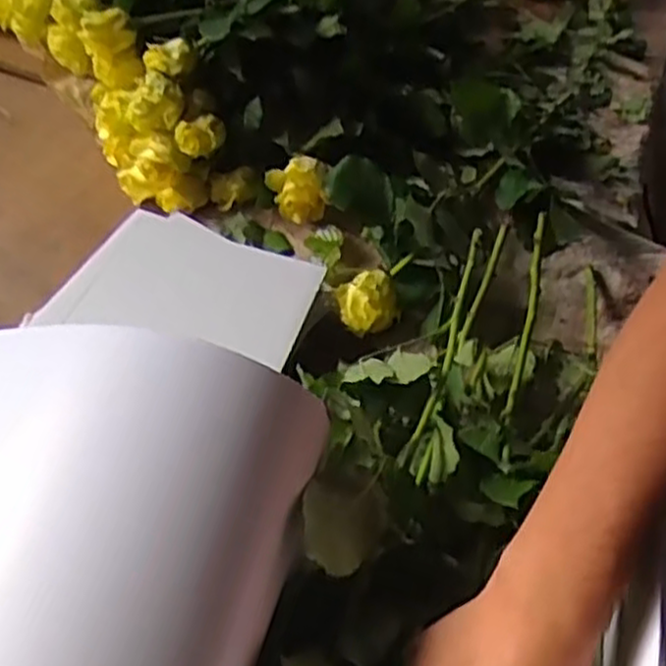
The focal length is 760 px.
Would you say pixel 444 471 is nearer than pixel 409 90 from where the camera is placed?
Yes

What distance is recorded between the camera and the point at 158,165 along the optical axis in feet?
2.166

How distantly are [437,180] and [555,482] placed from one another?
0.394 m

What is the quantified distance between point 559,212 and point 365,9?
1.047 ft

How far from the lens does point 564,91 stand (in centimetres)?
86.9

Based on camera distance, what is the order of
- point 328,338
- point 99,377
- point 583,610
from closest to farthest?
1. point 583,610
2. point 99,377
3. point 328,338

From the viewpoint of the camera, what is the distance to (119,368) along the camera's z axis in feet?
1.126

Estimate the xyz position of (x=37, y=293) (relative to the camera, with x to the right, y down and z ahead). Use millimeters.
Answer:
(-239, -33, 631)

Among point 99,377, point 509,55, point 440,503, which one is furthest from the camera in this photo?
point 509,55

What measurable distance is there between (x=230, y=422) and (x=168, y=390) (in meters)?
0.030

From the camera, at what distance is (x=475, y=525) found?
41.7 cm

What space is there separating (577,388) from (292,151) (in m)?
0.320

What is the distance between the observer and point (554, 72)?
88.2 centimetres

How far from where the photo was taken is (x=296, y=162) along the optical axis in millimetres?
663

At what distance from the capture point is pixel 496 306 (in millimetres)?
638

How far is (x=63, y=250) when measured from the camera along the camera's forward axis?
0.658 m

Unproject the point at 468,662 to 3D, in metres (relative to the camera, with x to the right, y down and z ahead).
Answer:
(0.055, 0.134, 0.315)

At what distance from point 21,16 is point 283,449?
65.9 centimetres

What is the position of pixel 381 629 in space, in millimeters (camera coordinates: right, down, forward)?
(24, 145, 381)

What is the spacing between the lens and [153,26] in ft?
2.414

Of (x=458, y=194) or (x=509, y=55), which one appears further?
(x=509, y=55)

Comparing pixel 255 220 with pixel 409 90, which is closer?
pixel 255 220

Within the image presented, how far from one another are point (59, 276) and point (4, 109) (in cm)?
27.0
